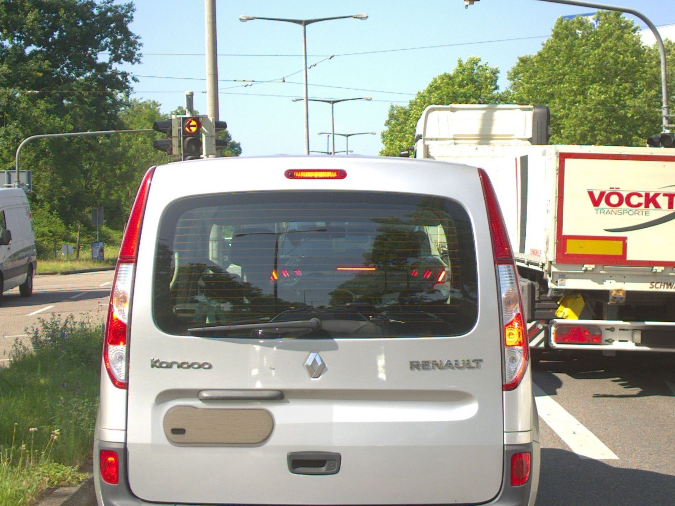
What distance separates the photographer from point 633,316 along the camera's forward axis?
50.9 feet

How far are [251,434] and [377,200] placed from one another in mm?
1007

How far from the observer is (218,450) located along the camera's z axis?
5400 mm

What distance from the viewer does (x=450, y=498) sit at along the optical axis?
533 centimetres

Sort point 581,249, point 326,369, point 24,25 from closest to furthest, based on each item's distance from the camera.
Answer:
point 326,369 < point 581,249 < point 24,25

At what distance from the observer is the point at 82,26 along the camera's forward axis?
7152 centimetres

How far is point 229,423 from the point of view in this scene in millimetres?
5503

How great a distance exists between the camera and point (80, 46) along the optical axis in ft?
242

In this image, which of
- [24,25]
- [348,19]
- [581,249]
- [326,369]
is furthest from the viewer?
[24,25]

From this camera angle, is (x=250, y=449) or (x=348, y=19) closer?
(x=250, y=449)

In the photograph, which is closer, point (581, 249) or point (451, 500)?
point (451, 500)

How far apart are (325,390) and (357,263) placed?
48cm

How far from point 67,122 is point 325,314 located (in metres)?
64.2

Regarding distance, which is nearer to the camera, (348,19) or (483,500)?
(483,500)

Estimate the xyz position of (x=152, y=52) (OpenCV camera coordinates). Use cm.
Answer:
(-959, -1032, 7483)

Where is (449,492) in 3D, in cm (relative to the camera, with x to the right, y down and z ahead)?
(41, 88, 533)

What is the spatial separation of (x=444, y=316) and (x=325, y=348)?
1.57 feet

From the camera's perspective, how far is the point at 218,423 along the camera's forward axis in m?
5.52

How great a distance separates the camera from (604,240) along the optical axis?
1236 cm

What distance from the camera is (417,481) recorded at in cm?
531

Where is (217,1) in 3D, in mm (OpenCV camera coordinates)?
(-1983, -4123, 23854)

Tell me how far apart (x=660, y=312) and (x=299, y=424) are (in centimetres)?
1136

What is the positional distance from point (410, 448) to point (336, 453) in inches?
10.8
